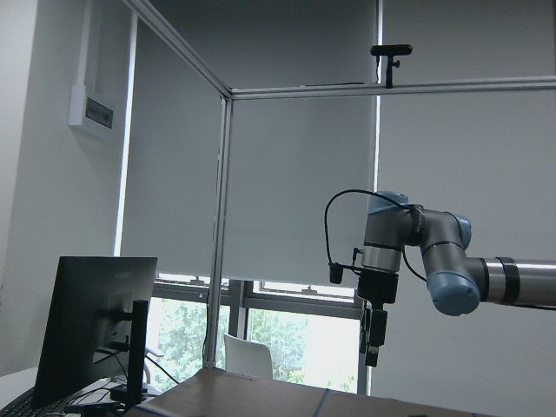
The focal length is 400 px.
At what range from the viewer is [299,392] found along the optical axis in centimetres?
102.0

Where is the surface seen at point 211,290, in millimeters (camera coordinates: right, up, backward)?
(-263, -318, -1594)

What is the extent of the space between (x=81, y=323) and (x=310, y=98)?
115.1 centimetres

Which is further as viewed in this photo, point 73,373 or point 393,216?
point 73,373

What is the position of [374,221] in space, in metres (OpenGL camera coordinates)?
(0.179, -0.020, -0.745)

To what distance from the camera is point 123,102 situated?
2057 millimetres

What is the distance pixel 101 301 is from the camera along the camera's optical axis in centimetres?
98.4

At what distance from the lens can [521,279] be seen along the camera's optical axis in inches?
24.89

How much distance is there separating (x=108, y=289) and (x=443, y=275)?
31.10 inches

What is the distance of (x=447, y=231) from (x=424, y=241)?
44 mm

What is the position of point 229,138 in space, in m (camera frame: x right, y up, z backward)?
(-0.207, 0.307, -1.727)

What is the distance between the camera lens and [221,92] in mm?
1612

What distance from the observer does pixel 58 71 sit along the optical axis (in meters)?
1.65

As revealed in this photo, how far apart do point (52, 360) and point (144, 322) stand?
23.4 cm

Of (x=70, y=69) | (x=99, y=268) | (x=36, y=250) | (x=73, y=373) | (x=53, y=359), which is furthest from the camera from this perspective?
(x=70, y=69)

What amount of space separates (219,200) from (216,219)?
0.08m

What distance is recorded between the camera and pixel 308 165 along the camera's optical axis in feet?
5.71

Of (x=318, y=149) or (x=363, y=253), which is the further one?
(x=318, y=149)

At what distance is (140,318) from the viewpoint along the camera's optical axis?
1.01m

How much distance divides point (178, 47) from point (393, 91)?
74.5 cm

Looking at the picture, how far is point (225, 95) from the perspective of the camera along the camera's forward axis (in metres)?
1.67

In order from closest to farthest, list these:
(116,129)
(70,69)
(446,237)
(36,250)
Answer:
1. (446,237)
2. (36,250)
3. (70,69)
4. (116,129)
